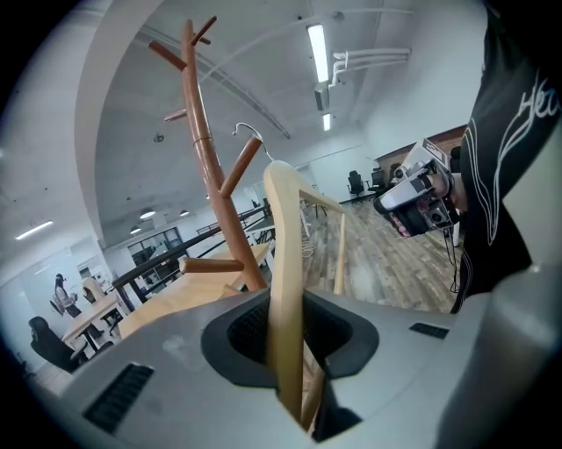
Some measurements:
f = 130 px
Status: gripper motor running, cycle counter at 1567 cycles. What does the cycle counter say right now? The cycle counter is at 1567 cycles.
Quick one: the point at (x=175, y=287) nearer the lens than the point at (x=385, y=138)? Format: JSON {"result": true}
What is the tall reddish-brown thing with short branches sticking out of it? A coat rack
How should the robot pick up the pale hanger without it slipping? Grip it firmly around its thick curved shoulder and keep the metal hook clear of anything it could snag.
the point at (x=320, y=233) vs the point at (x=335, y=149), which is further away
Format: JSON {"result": "point at (x=335, y=149)"}
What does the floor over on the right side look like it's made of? Wood or wood-look planks
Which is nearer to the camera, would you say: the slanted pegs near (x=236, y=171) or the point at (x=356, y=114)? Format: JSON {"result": "slanted pegs near (x=236, y=171)"}
